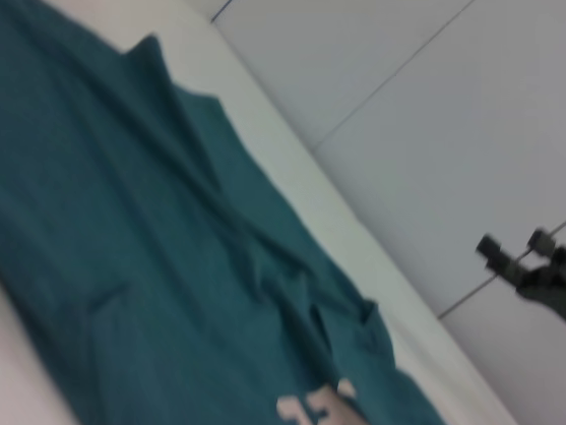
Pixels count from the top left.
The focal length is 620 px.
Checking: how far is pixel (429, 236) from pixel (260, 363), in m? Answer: about 0.684 m
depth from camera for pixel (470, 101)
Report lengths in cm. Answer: about 104.1 cm
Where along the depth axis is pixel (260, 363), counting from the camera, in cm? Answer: about 40.2 cm
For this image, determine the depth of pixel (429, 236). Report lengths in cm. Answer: about 103.4 cm
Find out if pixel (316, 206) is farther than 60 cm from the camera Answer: yep
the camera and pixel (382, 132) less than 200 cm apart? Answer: yep
